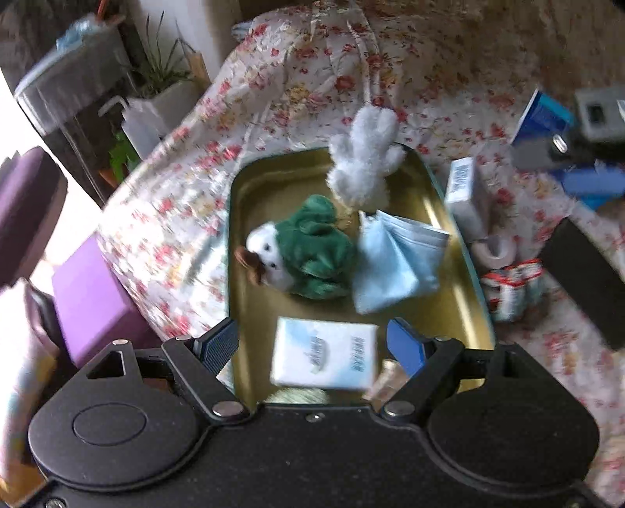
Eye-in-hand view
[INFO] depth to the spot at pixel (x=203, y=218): 11.8 in
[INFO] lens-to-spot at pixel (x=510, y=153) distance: 12.0 in
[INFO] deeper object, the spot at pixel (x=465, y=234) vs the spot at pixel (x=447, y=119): the spot at pixel (x=447, y=119)
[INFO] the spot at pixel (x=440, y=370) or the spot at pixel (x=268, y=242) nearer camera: the spot at pixel (x=440, y=370)
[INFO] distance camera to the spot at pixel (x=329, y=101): 13.3 in
